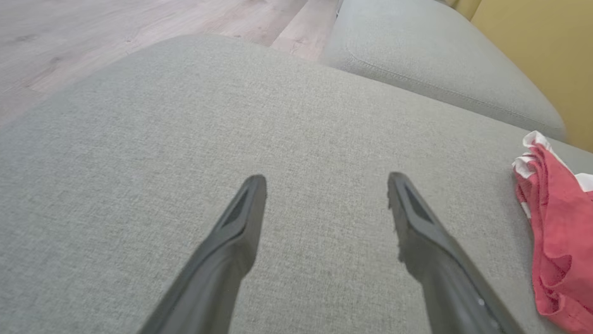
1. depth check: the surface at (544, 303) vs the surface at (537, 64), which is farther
the surface at (537, 64)
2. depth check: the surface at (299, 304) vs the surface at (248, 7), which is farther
the surface at (248, 7)
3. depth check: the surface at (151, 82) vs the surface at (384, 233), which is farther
the surface at (151, 82)
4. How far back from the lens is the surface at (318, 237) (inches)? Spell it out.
eight inches
